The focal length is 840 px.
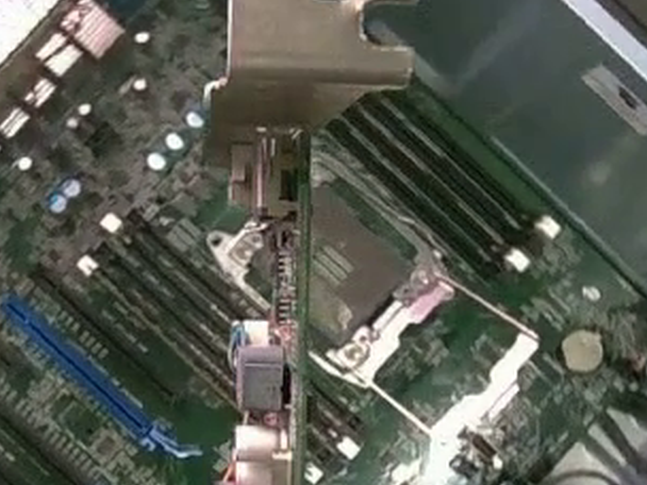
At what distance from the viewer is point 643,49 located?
267 mm

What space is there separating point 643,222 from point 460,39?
0.10m

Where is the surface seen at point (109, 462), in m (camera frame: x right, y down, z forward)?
(-0.100, 0.103, 0.377)

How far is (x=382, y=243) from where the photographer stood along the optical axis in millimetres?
402

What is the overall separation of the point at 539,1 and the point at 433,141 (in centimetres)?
13.4

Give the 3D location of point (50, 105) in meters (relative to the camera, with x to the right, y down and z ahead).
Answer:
(-0.126, -0.064, 0.384)

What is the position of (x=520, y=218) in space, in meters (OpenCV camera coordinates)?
(0.090, -0.010, 0.408)

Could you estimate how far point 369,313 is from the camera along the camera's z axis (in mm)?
397

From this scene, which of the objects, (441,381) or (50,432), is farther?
(441,381)

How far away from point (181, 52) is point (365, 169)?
0.10 m

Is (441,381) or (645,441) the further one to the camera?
(645,441)

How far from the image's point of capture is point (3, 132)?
37.2cm

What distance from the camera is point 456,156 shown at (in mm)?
408

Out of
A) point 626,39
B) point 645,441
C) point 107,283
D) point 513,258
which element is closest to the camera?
point 626,39

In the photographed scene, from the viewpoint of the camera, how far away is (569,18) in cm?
27.2

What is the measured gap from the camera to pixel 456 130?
41.3 cm

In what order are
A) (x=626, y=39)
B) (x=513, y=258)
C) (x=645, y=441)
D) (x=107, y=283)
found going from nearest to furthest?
(x=626, y=39)
(x=107, y=283)
(x=513, y=258)
(x=645, y=441)

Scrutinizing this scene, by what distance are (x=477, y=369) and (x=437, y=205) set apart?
0.08m

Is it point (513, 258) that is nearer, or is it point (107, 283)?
point (107, 283)

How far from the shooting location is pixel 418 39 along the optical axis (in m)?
0.39

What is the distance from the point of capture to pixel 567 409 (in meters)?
0.41

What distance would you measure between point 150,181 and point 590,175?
19.1 cm

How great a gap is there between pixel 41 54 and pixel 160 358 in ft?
0.48
